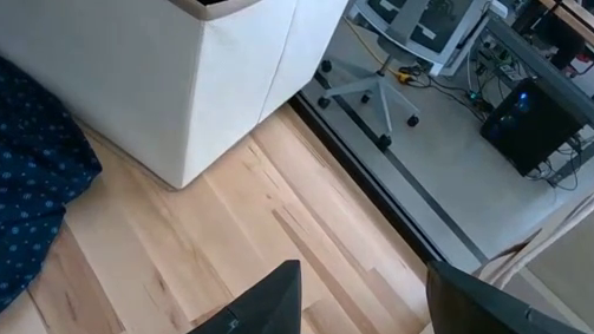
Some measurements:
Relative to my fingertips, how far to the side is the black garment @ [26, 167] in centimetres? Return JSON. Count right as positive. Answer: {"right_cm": -24.8}
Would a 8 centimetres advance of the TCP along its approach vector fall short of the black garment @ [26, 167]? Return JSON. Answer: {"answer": true}
